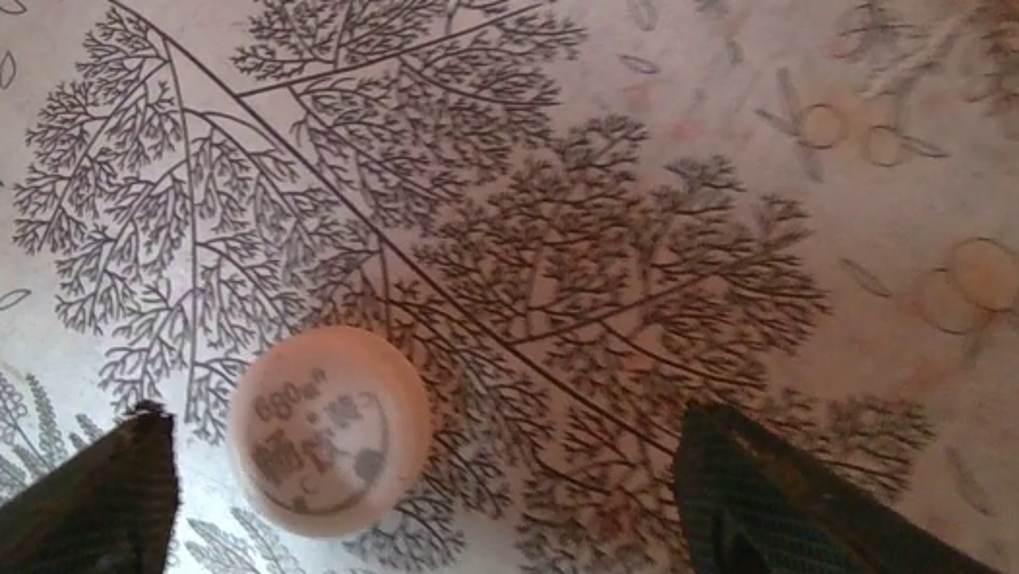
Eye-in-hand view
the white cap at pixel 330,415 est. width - 0.030 m
